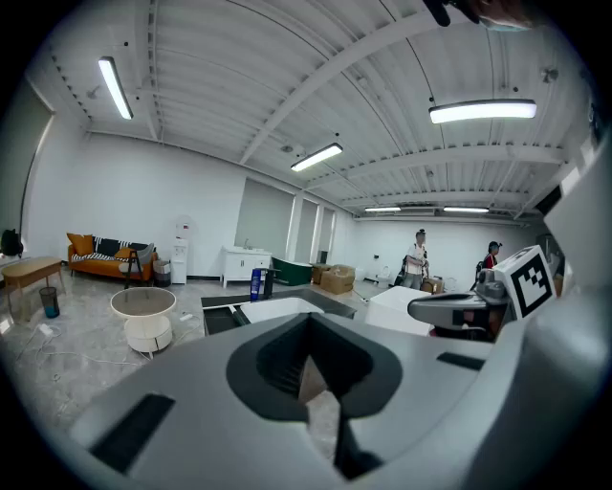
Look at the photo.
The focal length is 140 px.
Of the surface at (384, 155) and the surface at (426, 193), the camera is farther from the surface at (426, 193).
Relative to the surface at (199, 152), the surface at (355, 237) is further back by 12.2 ft.
Measured from the camera, the closer of the surface at (207, 204) and the surface at (308, 249) is the surface at (207, 204).
In this image, the depth of the surface at (406, 219) is roughly 13.9 ft.
